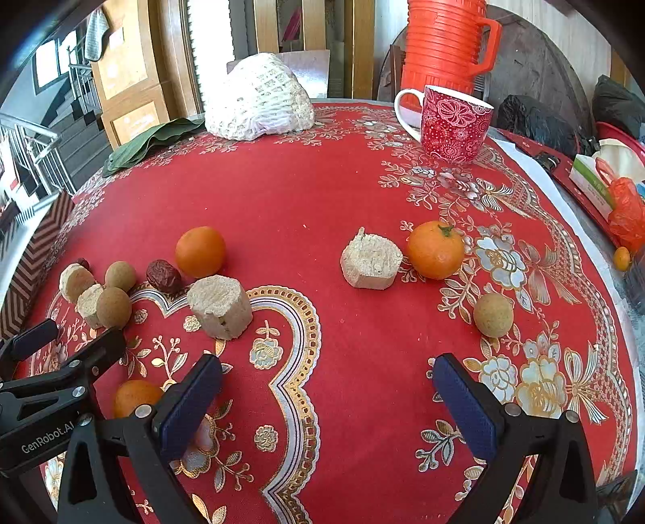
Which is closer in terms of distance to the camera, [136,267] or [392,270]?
[392,270]

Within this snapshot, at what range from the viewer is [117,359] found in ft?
0.328

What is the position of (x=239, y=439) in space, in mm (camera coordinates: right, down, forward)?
(-38, 69, 92)

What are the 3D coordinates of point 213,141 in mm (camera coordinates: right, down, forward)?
(-163, -214, 295)

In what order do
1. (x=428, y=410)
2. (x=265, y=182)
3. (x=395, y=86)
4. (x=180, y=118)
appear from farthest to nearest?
1. (x=395, y=86)
2. (x=180, y=118)
3. (x=265, y=182)
4. (x=428, y=410)

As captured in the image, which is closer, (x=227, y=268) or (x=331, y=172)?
(x=227, y=268)

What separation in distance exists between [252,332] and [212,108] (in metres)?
0.320

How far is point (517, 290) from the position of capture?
136 mm

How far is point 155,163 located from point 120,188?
0.067 meters

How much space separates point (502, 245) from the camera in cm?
16.0

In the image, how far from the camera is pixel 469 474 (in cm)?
7.6

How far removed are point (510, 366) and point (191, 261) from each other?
192 millimetres

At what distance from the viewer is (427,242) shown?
127mm

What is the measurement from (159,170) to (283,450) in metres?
0.350

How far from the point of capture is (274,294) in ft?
0.453

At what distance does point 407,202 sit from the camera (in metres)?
0.187

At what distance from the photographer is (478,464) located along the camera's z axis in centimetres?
7.8

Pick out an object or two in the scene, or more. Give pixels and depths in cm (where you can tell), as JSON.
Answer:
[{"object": "pale chunk", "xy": [371, 264], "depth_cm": 12.8}, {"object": "tissue pack", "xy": [597, 181]}, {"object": "red mug", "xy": [456, 125], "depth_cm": 19.6}, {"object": "longan", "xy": [493, 315], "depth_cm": 10.7}]
